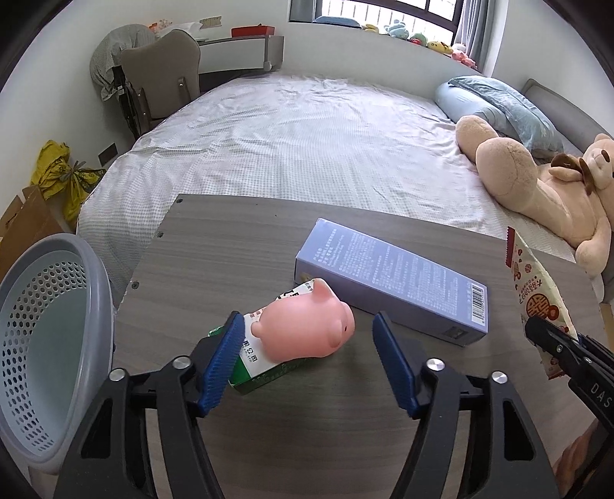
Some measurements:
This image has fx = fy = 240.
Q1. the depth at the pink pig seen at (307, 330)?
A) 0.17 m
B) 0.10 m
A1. B)

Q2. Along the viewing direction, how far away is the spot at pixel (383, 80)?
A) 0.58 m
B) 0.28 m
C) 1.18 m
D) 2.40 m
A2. C)

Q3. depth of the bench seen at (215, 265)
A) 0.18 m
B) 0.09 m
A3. A)

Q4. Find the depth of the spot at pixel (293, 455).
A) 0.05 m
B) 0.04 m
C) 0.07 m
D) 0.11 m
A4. D)

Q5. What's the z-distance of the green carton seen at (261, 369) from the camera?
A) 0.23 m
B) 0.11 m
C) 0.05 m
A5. B)

